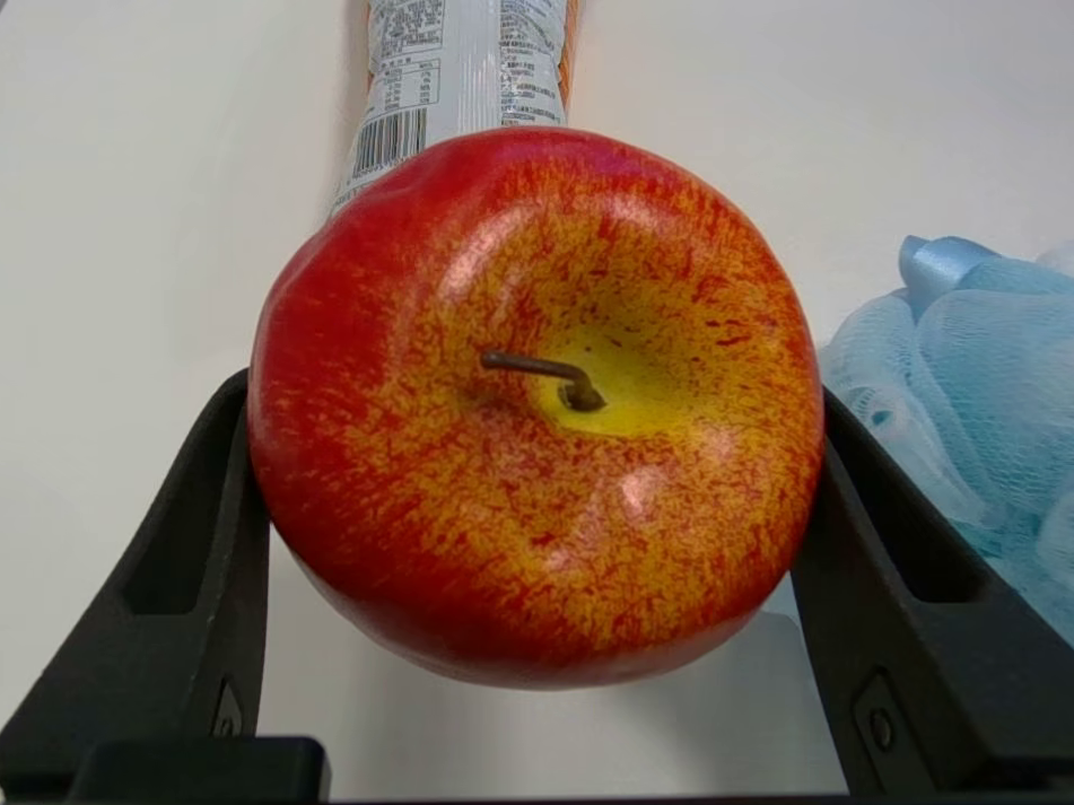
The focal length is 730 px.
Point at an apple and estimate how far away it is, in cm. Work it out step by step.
Pixel: (532, 407)
Opposite edges: (535, 127), (535, 680)
Size in the image = 680 - 127 = 553 px
Actual size ≈ 6.7 cm
Distance = focal length * actual size / size in the image = 730 * 6.7 / 553 = 8.8 cm
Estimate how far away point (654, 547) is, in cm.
8.0
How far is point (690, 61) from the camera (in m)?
0.311
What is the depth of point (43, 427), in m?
0.246
